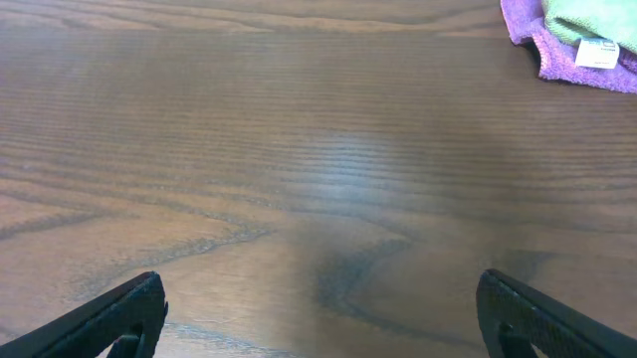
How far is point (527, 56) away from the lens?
9.88 inches

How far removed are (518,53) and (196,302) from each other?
0.291 meters

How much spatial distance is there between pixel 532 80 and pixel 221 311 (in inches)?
10.50

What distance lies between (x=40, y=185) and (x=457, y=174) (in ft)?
0.919

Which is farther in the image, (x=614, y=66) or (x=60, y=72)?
(x=60, y=72)

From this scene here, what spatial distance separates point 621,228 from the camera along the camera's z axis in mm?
184

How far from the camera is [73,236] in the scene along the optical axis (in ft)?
0.657

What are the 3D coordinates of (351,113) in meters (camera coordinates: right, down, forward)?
(0.026, -0.046, 0.234)

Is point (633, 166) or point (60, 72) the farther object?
point (60, 72)

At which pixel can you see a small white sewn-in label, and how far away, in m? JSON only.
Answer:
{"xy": [597, 55], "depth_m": 0.213}

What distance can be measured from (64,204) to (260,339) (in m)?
0.159

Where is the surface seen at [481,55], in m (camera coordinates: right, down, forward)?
(0.131, -0.097, 0.254)

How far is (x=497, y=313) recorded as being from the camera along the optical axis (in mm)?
85

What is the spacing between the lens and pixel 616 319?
0.162 meters

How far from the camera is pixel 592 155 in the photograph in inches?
8.14

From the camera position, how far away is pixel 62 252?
196 mm

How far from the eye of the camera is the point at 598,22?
0.683 feet
